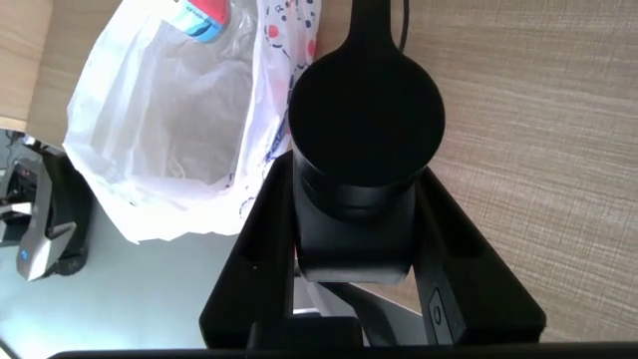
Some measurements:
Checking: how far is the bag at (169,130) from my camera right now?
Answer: About 0.447 meters.
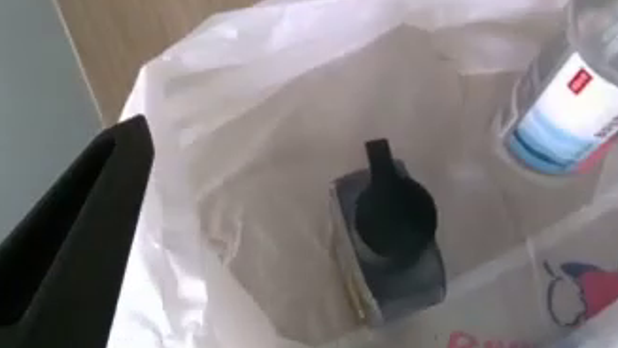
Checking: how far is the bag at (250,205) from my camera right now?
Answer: About 0.376 meters.
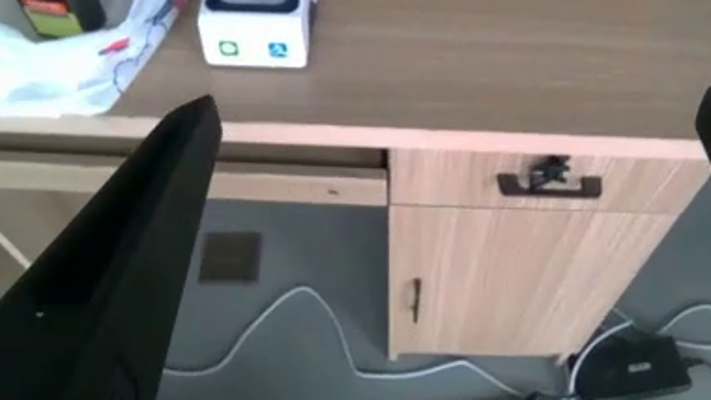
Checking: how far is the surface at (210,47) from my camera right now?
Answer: About 0.579 meters.
